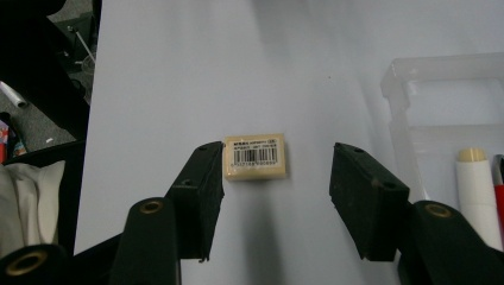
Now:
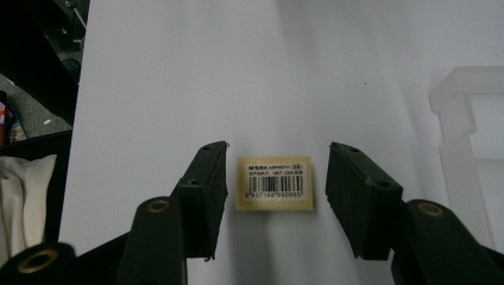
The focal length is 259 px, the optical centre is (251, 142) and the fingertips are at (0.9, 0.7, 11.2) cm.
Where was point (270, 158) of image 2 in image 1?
[250, 136]
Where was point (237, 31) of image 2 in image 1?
[223, 38]
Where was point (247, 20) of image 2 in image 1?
[232, 29]
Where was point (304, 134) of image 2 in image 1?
[280, 118]
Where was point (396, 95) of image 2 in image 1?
[354, 85]
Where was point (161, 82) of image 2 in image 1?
[161, 83]
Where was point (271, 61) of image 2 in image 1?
[251, 62]
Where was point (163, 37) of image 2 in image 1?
[162, 47]
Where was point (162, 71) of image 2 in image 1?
[162, 75]
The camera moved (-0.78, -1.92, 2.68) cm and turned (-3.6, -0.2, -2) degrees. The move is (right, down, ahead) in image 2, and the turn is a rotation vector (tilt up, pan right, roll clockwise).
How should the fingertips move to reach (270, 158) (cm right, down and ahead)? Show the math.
Match in image 1: (250, 136)
Lens distortion: small
Corrected for the turn = (250, 136) rotated by (3.6, 0.2, 2) degrees = (251, 120)
Parallax in y = 120 − 158 = -38 px
Pixels from centre = 120 − 142 = -22 px
Depth = (focal length × move down − pixels from centre × move ahead) / parallax = (259 × (-1.92) − (-22) × 2.68) / (-38) = (-497.28 − (-58.96)) / (-38) = -438.32 / (-38) = 11.5 cm
Right of the camera = (x − centre x) × depth / focal length = (270 − 251) × 11.5 / 259 = 0.8 cm
Down from the camera = (y − centre y) × depth / focal length = (158 − 142) × 11.5 / 259 = 0.7 cm
From the fingertips = (right, down, depth) − fingertips = (0.8, 0.7, 11.5) − (0.9, 0.7, 11.2) = (-0.1, 0.0, 0.3) cm
Between the fingers? yes
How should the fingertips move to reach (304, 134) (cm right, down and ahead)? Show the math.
Match in image 1: (280, 118)
Lens distortion: small
Corrected for the turn = (280, 118) rotated by (3.6, 0.2, 2) degrees = (282, 103)
Parallax in y = 103 − 134 = -31 px
Pixels from centre = 103 − 142 = -39 px
Depth = (focal length × move down − pixels from centre × move ahead) / parallax = (259 × (-1.92) − (-39) × 2.68) / (-31) = (-497.28 − (-104.52)) / (-31) = -392.76 / (-31) = 12.7 cm
Right of the camera = (x − centre x) × depth / focal length = (304 − 251) × 12.7 / 259 = 2.6 cm
Down from the camera = (y − centre y) × depth / focal length = (134 − 142) × 12.7 / 259 = -0.4 cm
From the fingertips = (right, down, depth) − fingertips = (2.6, -0.4, 12.7) − (0.9, 0.7, 11.2) = (1.7, -1.1, 1.5) cm
Between the fingers? no
